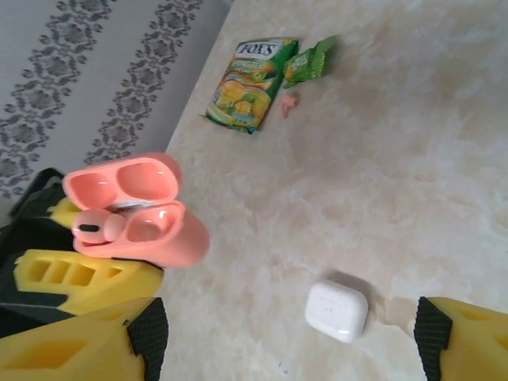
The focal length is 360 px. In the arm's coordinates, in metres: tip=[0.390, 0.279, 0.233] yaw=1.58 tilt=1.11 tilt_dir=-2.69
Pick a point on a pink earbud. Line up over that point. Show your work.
Pink earbud: pixel (96, 226)
Spot straight below the gripper: (500, 347)
Offset right in the picture ≈ -0.090 m
Offset up in the picture ≈ 0.041 m
Picture right, in the arm's axes = (cos(yaw), sin(yaw)) = (cos(1.58), sin(1.58)) = (-0.009, 1.000)
Picture up, in the arm's axes = (-sin(yaw), cos(yaw)) = (-1.000, -0.009)
Move = offset right · picture right + offset up · picture up = -0.090 · (-0.009, 1.000) + 0.041 · (-1.000, -0.009) = (-0.040, -0.090) m
Target = tip + move = (0.390, 0.279) + (-0.040, -0.090) = (0.350, 0.189) m
Length of the move = √((-0.040)² + (-0.090)²) = 0.098 m
Lined up already (within 0.02 m)? 0.098 ≥ 0.02, so no
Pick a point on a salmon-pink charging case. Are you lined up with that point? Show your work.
Salmon-pink charging case: pixel (163, 234)
Spot straight below the gripper: (500, 347)
Offset right in the picture ≈ -0.070 m
Offset up in the picture ≈ 0.039 m
Picture right, in the arm's axes = (cos(yaw), sin(yaw)) = (cos(1.58), sin(1.58)) = (-0.009, 1.000)
Picture up, in the arm's axes = (-sin(yaw), cos(yaw)) = (-1.000, -0.009)
Move = offset right · picture right + offset up · picture up = -0.070 · (-0.009, 1.000) + 0.039 · (-1.000, -0.009) = (-0.038, -0.070) m
Target = tip + move = (0.390, 0.279) + (-0.038, -0.070) = (0.352, 0.209) m
Length of the move = √((-0.038)² + (-0.070)²) = 0.080 m
Lined up (within 0.02 m)? 0.080 ≥ 0.02, so no
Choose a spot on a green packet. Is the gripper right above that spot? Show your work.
Green packet: pixel (305, 66)
Spot straight below the gripper: (500, 347)
Offset right in the picture ≈ -0.133 m
Offset up in the picture ≈ 0.323 m
Picture right, in the arm's axes = (cos(yaw), sin(yaw)) = (cos(1.58), sin(1.58)) = (-0.009, 1.000)
Picture up, in the arm's axes = (-sin(yaw), cos(yaw)) = (-1.000, -0.009)
Move = offset right · picture right + offset up · picture up = -0.133 · (-0.009, 1.000) + 0.323 · (-1.000, -0.009) = (-0.322, -0.136) m
Target = tip + move = (0.390, 0.279) + (-0.322, -0.136) = (0.068, 0.143) m
Length of the move = √((-0.322)² + (-0.136)²) = 0.350 m
Lined up (within 0.02 m)? 0.350 ≥ 0.02, so no
